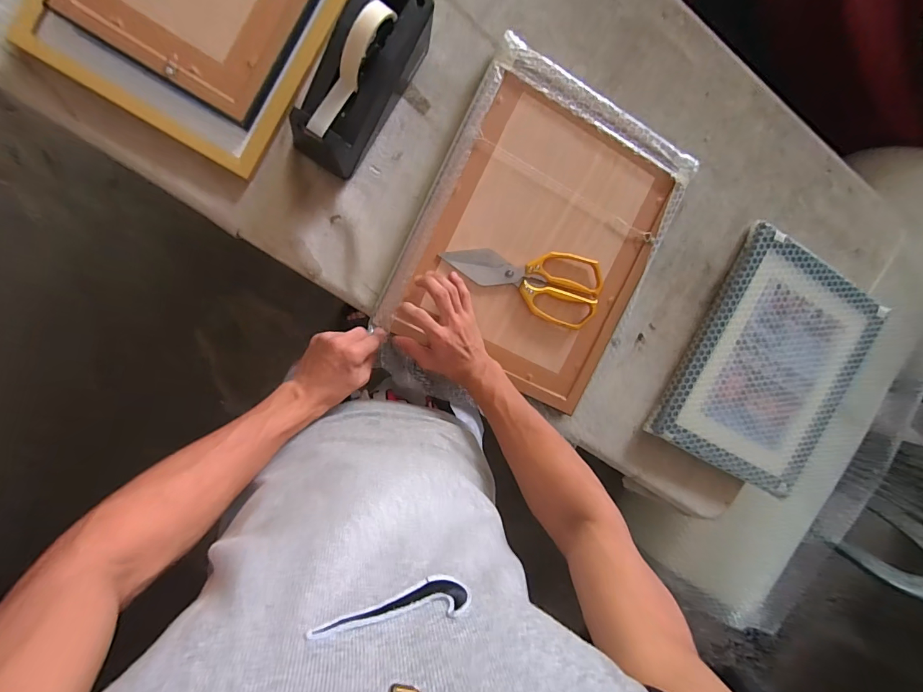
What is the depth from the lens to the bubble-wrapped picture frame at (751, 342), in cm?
64.8
